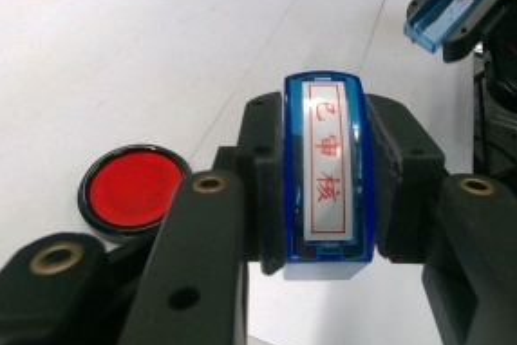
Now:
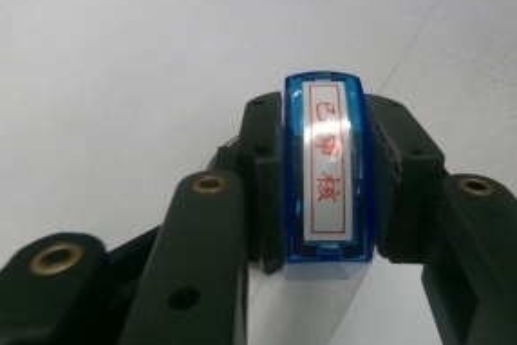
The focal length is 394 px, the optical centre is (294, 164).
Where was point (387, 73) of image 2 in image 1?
[226, 100]
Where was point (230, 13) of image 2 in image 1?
[102, 75]
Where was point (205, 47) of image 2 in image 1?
[81, 102]
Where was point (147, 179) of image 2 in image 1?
[36, 199]
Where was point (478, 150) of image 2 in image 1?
hidden
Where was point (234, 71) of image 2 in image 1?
[105, 115]
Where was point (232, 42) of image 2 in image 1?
[103, 95]
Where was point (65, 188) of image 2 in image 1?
out of view
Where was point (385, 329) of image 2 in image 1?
hidden
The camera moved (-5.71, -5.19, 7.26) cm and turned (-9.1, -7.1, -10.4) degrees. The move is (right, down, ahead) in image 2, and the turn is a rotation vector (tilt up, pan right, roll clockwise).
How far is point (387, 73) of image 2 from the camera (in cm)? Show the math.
In image 1: (226, 100)
Lens distortion: small
Corrected for the turn = (226, 100) rotated by (9.1, 7.1, 10.4) degrees = (292, 28)
Disparity in x = 292 − 387 = -95 px
Pixels from centre = 292 − 294 = -2 px
Depth = (focal length × move right − pixels from centre × move ahead) ÷ disparity = (394 × (-5.71) − (-2) × 7.26) ÷ (-95) = (-2249.74 − (-14.52)) ÷ (-95) = -2235.22 ÷ (-95) = 23.5 cm
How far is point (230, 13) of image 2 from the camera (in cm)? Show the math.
In image 1: (102, 75)
Lens distortion: small
Corrected for the turn = (102, 75) rotated by (9.1, 7.1, 10.4) degrees = (175, -17)
Disparity in x = 175 − 230 = -55 px
Pixels from centre = 175 − 294 = -119 px
Depth = (focal length × move right − pixels from centre × move ahead) ÷ disparity = (394 × (-5.71) − (-119) × 7.26) ÷ (-55) = (-2249.74 − (-863.94)) ÷ (-55) = -1385.8 ÷ (-55) = 25.2 cm
